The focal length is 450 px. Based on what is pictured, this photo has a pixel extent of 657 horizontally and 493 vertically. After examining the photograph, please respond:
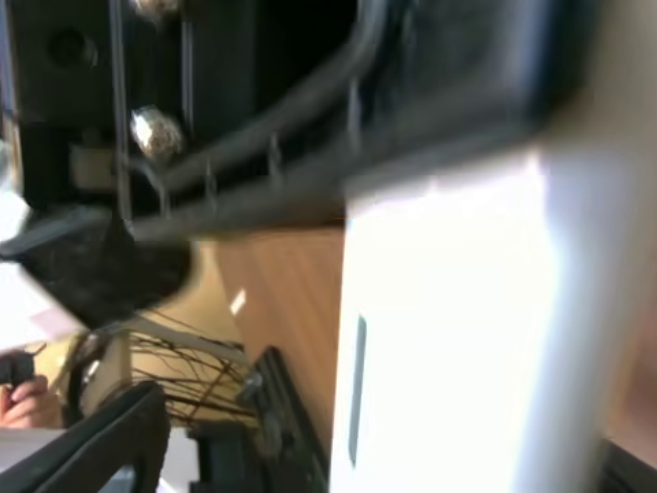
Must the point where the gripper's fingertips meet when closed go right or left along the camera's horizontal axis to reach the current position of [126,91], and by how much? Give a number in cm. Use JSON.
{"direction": "left", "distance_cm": 4.1}

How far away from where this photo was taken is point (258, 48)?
0.255 ft

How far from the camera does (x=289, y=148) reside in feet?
0.21

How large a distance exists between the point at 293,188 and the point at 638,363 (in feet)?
1.16

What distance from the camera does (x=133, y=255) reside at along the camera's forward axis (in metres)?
0.20

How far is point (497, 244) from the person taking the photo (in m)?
0.04

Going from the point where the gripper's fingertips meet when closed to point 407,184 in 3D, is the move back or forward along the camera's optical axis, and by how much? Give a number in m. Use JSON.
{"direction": "back", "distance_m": 0.049}

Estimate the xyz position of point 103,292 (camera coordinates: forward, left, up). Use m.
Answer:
(0.206, 0.104, -0.021)

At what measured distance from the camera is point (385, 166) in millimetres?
51

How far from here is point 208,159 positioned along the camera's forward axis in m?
0.08

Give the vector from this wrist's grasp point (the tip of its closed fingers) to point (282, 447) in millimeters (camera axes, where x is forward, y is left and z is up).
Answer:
(407, 52, -197)

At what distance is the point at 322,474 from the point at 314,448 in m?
0.04

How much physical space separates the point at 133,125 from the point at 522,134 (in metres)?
0.08

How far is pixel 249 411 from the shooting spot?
61.0cm

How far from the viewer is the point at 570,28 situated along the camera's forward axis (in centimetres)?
3.4

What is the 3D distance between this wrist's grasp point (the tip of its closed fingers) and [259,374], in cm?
55.6

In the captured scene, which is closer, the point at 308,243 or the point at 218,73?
the point at 218,73

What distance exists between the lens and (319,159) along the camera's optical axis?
6.0 centimetres

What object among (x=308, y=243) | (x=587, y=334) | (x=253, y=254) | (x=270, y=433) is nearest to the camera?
(x=587, y=334)

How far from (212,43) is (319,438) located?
19.93 inches

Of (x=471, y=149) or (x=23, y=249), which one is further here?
(x=23, y=249)

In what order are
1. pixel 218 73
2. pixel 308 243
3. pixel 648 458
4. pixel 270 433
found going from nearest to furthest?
pixel 218 73 < pixel 648 458 < pixel 270 433 < pixel 308 243

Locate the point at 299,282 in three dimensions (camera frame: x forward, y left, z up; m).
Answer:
(0.670, 0.044, -0.054)

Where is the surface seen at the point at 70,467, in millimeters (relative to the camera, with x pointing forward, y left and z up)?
(67, 39, -33)

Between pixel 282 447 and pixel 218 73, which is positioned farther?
pixel 282 447

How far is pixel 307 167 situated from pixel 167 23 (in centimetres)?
4.9

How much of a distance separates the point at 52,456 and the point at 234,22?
0.08 meters
